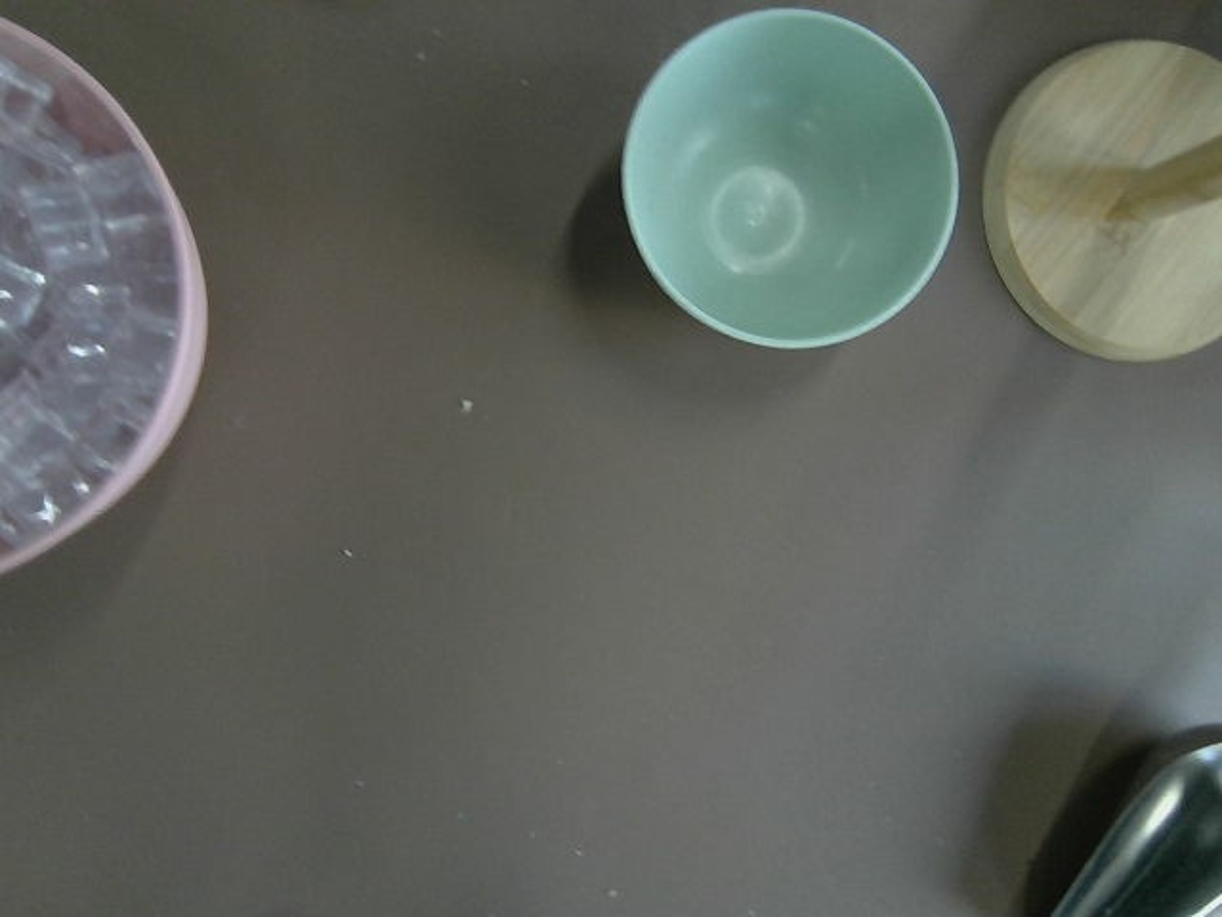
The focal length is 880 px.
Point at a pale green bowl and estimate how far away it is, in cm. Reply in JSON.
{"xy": [791, 176], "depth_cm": 39.2}
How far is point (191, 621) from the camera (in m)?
0.380
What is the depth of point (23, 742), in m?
0.375
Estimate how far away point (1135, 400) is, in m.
0.416
